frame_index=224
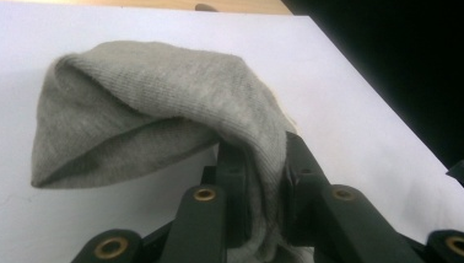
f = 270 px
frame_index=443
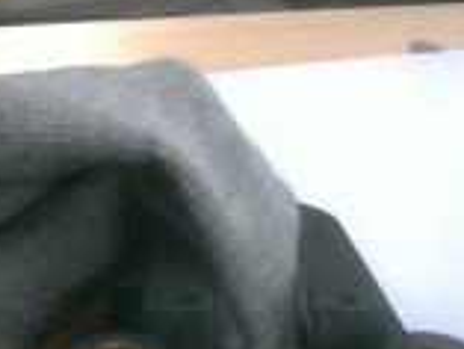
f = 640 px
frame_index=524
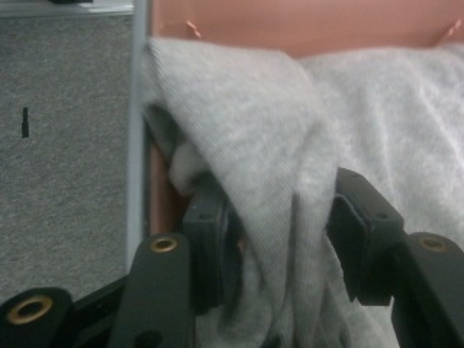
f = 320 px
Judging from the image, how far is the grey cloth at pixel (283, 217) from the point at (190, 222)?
25 mm.
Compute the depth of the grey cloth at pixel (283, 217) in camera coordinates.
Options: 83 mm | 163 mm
83 mm
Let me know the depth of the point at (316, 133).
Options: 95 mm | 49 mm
95 mm
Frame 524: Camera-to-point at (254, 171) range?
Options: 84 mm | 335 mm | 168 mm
84 mm
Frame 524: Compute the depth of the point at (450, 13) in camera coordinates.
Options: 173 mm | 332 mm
173 mm
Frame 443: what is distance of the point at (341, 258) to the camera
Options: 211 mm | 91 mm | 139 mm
91 mm
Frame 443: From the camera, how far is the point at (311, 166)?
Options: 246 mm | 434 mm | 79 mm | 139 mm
434 mm
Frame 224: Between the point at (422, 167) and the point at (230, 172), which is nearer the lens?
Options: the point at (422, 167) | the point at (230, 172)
the point at (230, 172)
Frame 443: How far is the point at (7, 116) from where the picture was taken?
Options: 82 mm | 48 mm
82 mm
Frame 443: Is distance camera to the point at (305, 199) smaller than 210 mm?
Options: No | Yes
No
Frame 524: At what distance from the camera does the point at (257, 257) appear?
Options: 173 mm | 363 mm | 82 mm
82 mm
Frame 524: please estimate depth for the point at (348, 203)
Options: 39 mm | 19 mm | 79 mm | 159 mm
79 mm
